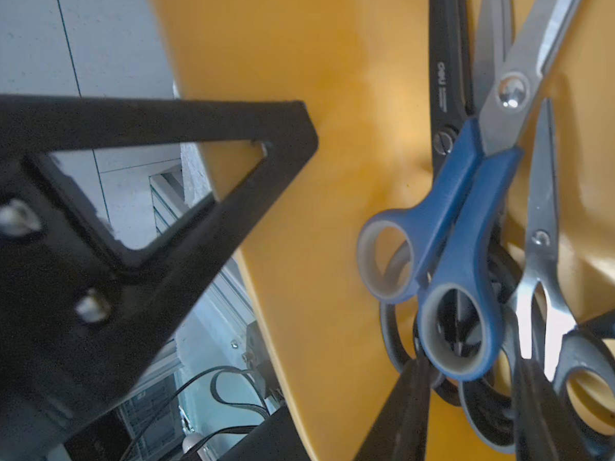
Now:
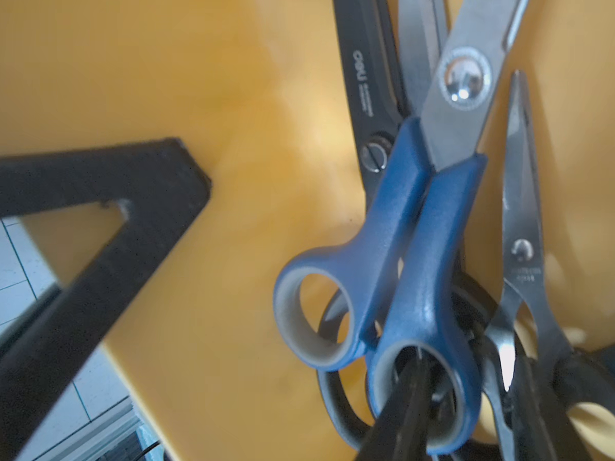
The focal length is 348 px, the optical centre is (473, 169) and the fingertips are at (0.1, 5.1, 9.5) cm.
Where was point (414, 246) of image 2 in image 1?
[464, 214]
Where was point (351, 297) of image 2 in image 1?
[414, 247]
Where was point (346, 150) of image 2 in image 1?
[417, 131]
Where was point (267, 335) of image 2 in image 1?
[341, 264]
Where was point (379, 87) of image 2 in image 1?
[453, 90]
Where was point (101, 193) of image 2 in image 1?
[255, 134]
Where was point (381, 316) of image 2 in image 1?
[433, 265]
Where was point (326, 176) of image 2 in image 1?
[392, 145]
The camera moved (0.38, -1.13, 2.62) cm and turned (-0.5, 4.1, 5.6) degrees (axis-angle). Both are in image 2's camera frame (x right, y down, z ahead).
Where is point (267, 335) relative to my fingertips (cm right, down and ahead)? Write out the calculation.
Match in image 1: (341, 264)
Lens distortion: small
Corrected for the turn = (341, 264) rotated by (0.5, -4.1, -5.6) degrees = (322, 277)
Parallax in y = 277 − 335 = -58 px
Pixels from centre = 277 − 169 = 108 px
Depth = (focal length × move down − pixels from centre × move ahead) / parallax = (348 × (-1.13) − 108 × 2.62) / (-58) = (-393.24 − 282.96) / (-58) = -676.2 / (-58) = 11.7 cm
Right of the camera ≈ -6.9 cm
Down from the camera ≈ 5.2 cm
Offset = (right, down, depth) − fingertips = (-6.9, 5.2, 11.7) − (0.1, 5.1, 9.5) = (-7.0, 0.1, 2.2) cm
Would closing now pinch that exact spot? no
